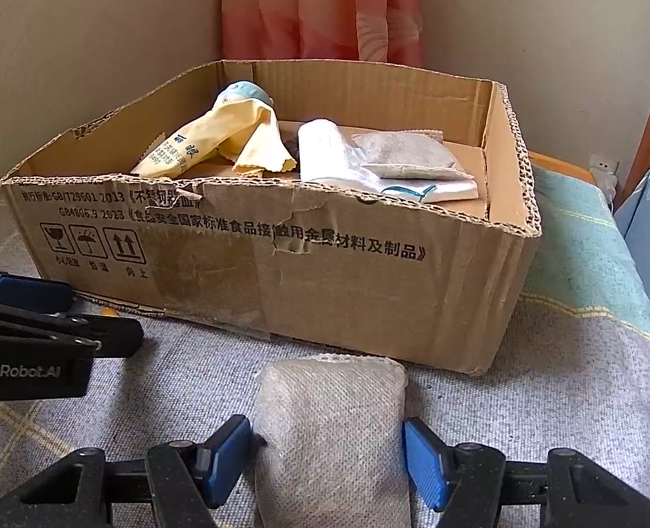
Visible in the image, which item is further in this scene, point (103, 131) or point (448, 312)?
point (103, 131)

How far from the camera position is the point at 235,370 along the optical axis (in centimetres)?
18.1

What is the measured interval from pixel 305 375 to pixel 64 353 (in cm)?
8.7

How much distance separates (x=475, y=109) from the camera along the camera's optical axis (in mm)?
326

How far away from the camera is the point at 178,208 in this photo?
0.155 metres

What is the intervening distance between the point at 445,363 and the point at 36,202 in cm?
20.4

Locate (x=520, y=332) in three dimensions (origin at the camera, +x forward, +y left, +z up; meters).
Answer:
(0.194, -0.097, -0.031)

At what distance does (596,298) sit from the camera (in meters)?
0.213

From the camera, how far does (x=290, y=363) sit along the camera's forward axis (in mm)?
162

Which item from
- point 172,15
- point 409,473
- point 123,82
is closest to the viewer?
point 409,473

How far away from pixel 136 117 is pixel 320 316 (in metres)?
0.215

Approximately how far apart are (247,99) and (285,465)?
0.889 ft

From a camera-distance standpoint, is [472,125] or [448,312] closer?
[448,312]

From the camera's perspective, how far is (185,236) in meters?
0.162

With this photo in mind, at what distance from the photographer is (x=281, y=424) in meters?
0.138

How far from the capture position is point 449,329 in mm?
154

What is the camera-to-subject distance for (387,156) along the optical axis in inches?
9.91

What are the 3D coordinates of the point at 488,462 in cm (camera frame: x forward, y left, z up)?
(8.1, -3.6, -4.2)

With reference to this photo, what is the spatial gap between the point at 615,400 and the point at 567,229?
0.148 m

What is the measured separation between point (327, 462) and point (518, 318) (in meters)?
0.127

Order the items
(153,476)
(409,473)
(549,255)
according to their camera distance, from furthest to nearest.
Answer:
(549,255), (409,473), (153,476)

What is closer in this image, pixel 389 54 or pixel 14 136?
pixel 14 136

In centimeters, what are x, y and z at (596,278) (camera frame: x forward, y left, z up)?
(23.0, -17.0, -0.3)
